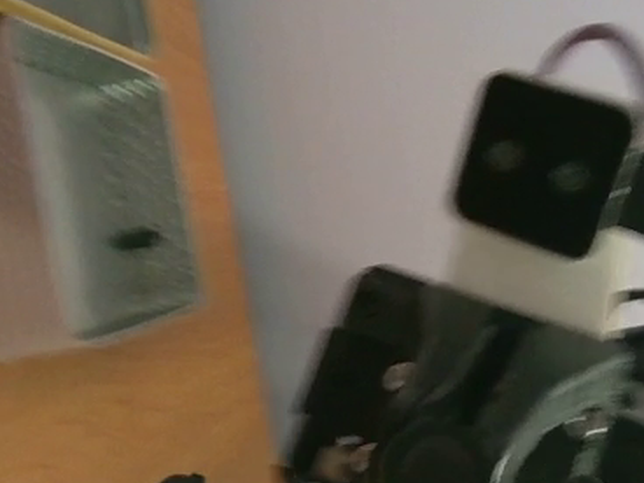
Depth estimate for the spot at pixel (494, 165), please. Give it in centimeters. About 18.2 centimeters
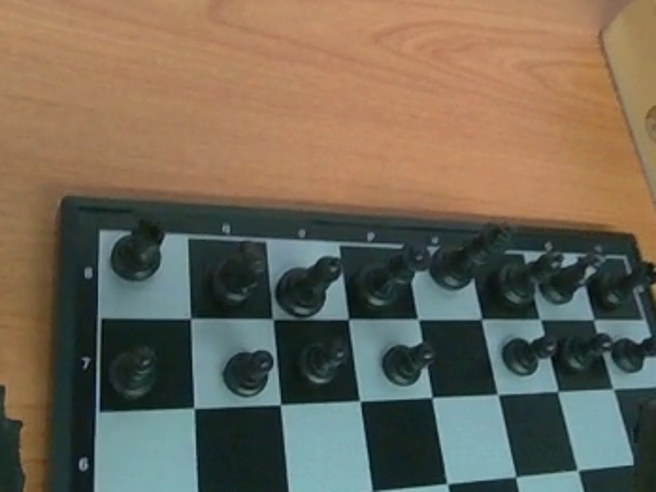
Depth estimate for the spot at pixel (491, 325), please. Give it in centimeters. About 32.1 centimeters
